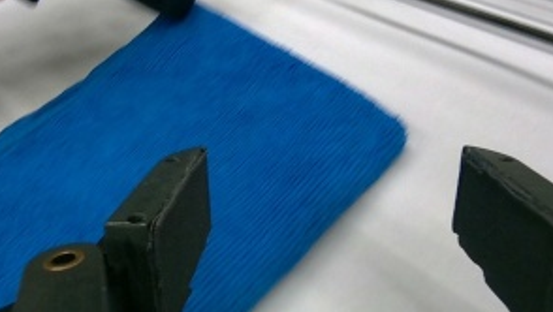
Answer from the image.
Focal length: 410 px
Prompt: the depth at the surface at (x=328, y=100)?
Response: Approx. 7.4 inches

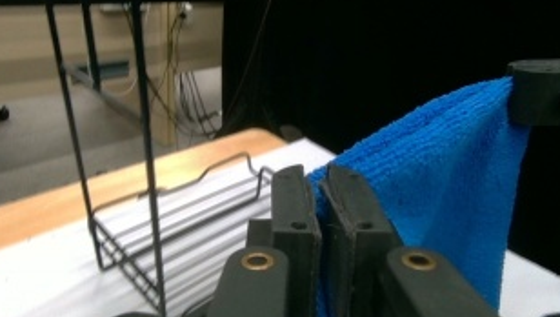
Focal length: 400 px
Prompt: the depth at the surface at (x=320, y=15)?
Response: Approx. 57.1 inches

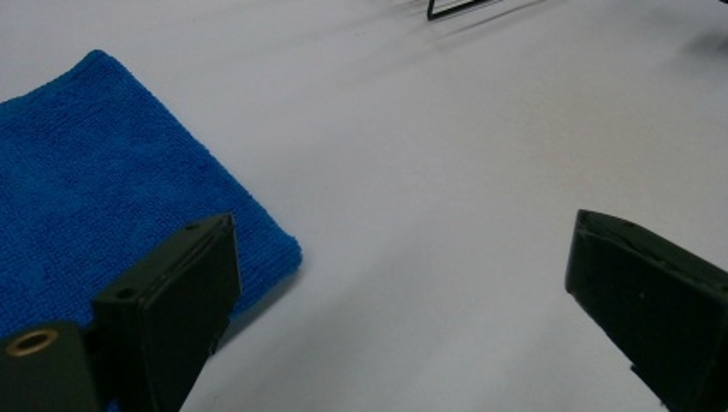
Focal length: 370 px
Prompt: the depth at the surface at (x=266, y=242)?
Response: Approx. 6.1 inches

